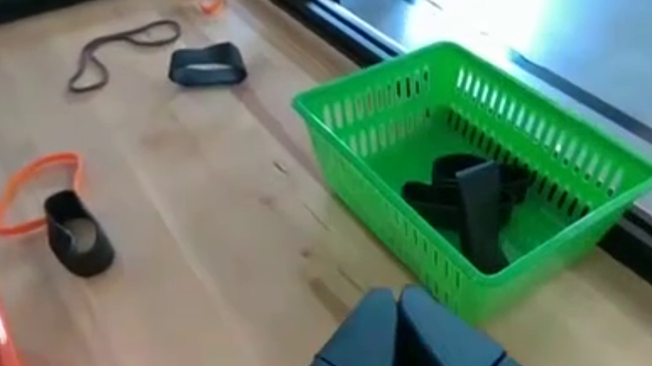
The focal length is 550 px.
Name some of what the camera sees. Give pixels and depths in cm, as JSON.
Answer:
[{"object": "green basket", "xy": [473, 174], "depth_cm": 25.3}]

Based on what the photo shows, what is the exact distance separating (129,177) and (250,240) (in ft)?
0.32

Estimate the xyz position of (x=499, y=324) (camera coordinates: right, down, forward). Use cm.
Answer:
(8.1, 6.7, 25.0)

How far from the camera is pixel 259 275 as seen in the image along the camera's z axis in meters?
0.28

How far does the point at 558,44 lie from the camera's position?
2.15m

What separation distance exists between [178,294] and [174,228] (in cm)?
4.7

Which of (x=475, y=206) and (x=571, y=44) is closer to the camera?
(x=475, y=206)

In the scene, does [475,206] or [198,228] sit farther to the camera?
[198,228]

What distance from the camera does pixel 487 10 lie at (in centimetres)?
238.8

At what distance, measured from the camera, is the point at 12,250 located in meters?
0.30

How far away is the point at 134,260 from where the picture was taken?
292 mm

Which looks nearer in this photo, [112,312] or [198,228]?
[112,312]

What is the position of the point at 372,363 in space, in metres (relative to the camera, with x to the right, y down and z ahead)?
(0.006, 0.023, 0.069)

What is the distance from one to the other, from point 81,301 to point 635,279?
0.908 ft

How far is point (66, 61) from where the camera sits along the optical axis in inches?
17.76

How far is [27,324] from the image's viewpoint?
26.5 cm

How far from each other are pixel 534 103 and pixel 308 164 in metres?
0.14

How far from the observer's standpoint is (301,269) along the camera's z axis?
0.28 meters
